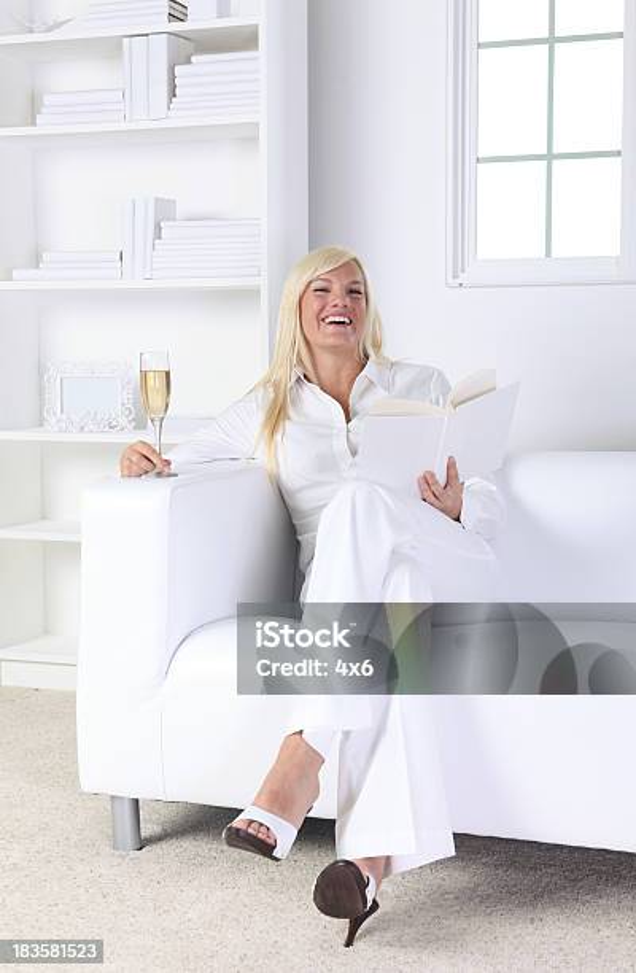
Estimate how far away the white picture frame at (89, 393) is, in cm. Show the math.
Edge pixels: (42, 397), (137, 397)
True span ~ 26.5 cm
Span in pixels = 137 - 42 = 95 px
Focal length ~ 1390 px
Depth = focal length * true span / span in pixels = 1390 * 26.5 / 95 = 387.7 cm
